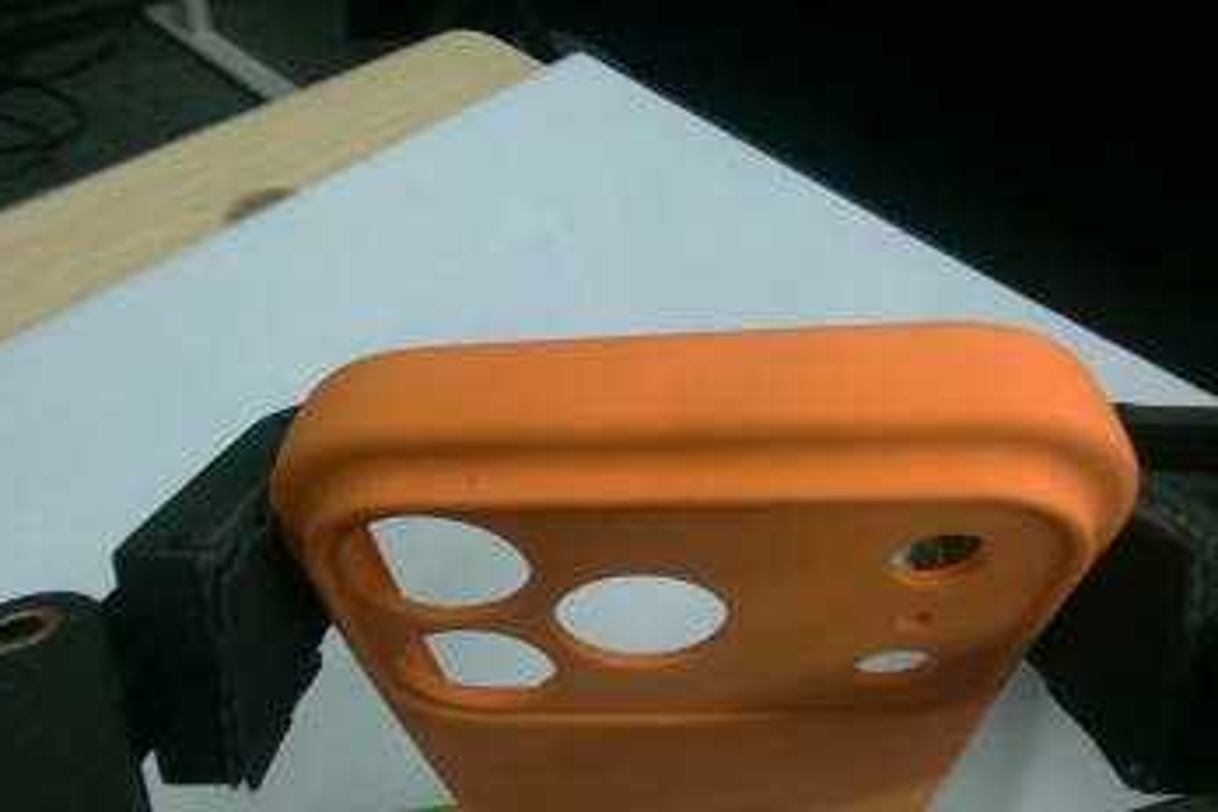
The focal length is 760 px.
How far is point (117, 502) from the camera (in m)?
0.264
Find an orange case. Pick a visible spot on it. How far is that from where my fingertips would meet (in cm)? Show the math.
Where the fingertips would meet: pixel (652, 442), depth ≈ 11.4 cm
Orange case: pixel (743, 460), depth ≈ 6.0 cm
Forward = object depth - fingertip depth = 6.0 - 11.4 = -5.4 cm
Right of the fingertips ≈ 0.3 cm
Down from the fingertips ≈ -0.2 cm
Straight-line distance = sqrt(forward^2 + right^2 + down^2) = sqrt((-5.4)^2 + 0.3^2 + (-0.2)^2) = 5.4 cm
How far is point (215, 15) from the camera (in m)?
1.649
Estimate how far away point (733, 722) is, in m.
0.088
